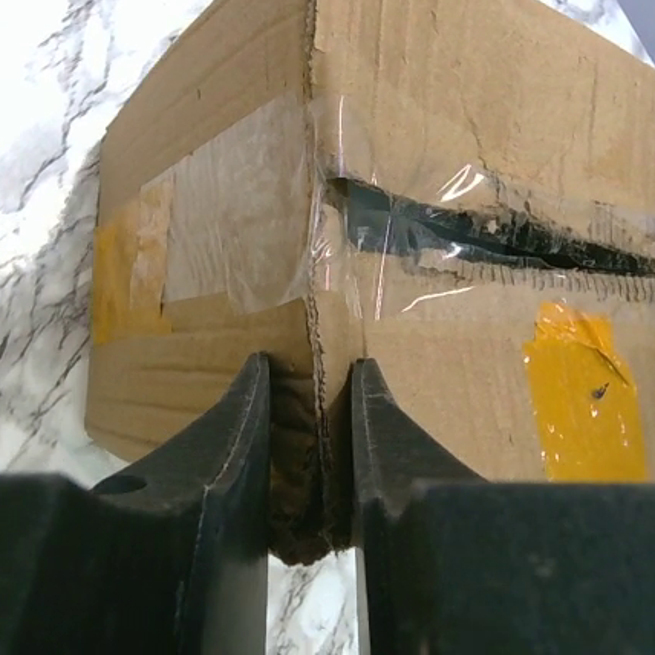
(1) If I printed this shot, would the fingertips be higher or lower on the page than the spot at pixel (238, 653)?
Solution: higher
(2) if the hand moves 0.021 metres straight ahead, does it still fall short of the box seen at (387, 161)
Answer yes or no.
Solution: yes
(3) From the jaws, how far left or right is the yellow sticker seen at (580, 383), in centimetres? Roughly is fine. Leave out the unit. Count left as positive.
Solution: -8
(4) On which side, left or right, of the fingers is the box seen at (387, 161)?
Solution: right
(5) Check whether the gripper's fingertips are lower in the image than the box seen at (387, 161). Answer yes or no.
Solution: yes
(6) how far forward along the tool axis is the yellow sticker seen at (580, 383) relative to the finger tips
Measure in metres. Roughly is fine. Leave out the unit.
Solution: 0.02
